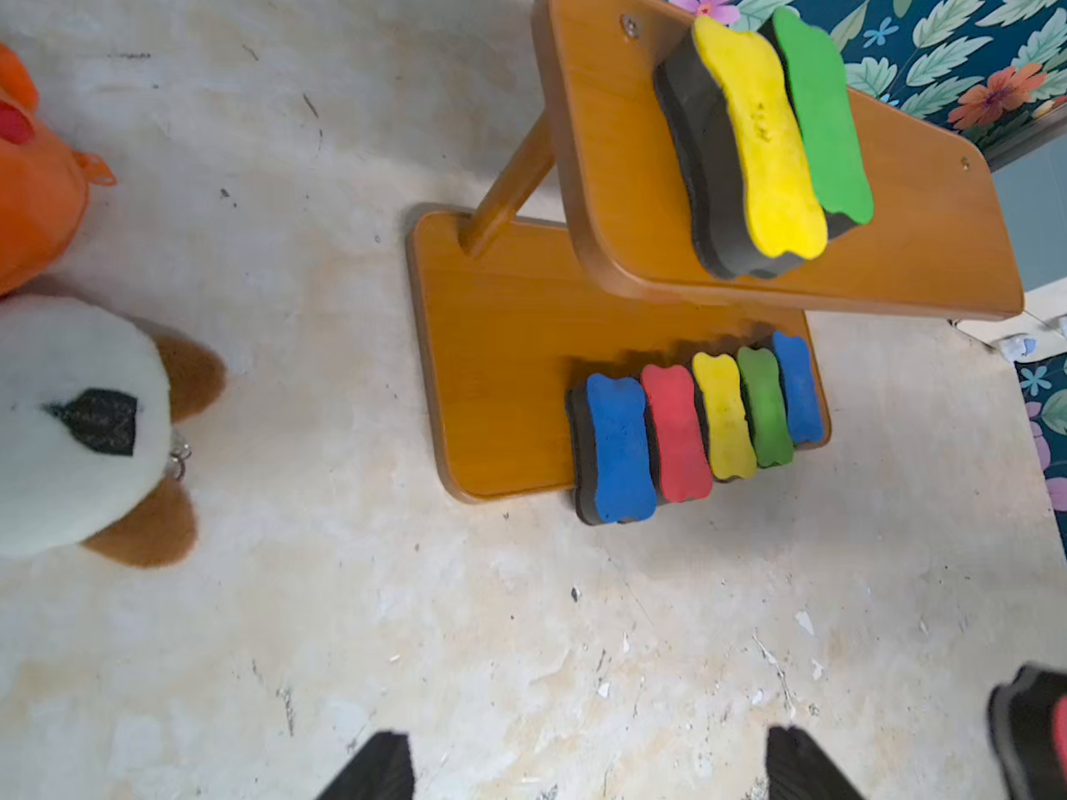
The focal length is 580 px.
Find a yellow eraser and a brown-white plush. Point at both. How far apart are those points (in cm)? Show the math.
Yellow eraser: pixel (738, 54), depth ~ 17.5 cm
Brown-white plush: pixel (8, 414), depth ~ 16.3 cm
Gap in the image plane ~ 23.3 cm
Depth gap = 17.5 - 16.3 = 1.2 cm
Distance = sqrt(gap in the image plane**2 + depth gap**2) = sqrt(23.3**2 + 1.2**2) = 23.3 cm
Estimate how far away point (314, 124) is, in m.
0.270
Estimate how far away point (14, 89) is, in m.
0.186
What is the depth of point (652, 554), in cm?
32.5
